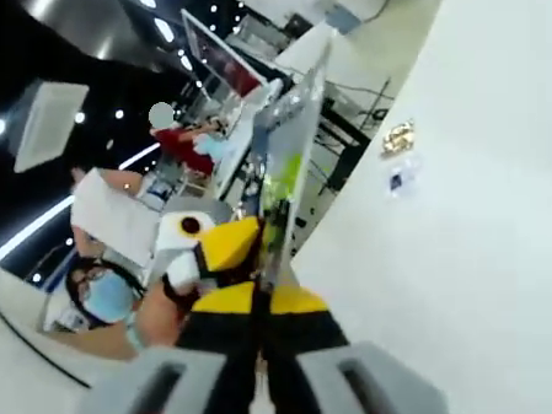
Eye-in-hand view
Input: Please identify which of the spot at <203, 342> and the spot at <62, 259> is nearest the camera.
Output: spot at <203, 342>
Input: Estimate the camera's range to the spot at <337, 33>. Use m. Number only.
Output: 1.56
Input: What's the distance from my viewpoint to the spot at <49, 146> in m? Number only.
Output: 1.95
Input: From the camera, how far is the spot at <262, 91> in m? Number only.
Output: 0.49
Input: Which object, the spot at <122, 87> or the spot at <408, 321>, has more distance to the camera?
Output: spot at <122, 87>
